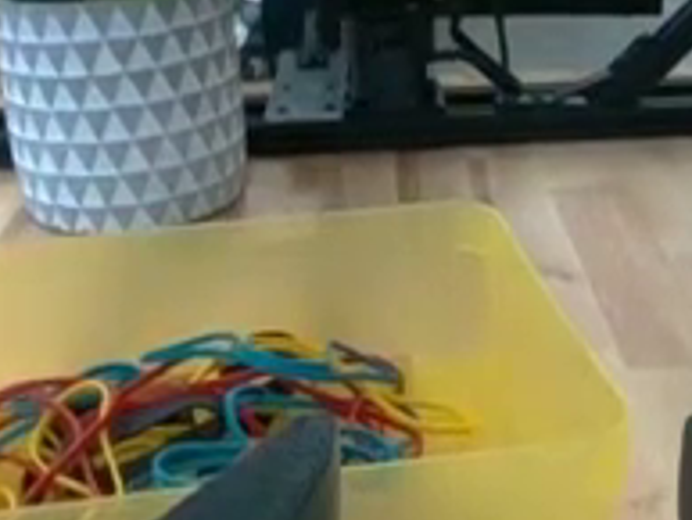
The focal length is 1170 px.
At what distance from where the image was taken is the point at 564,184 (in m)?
0.517

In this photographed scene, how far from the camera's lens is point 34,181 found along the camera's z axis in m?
0.566

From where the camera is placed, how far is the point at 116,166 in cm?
55.2

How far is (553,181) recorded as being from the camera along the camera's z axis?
52.2 centimetres

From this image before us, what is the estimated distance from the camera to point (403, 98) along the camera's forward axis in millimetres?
629

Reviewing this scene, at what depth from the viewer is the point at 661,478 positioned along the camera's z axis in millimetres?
322

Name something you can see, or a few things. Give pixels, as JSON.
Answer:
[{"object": "bin", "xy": [181, 450]}]

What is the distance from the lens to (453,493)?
271mm
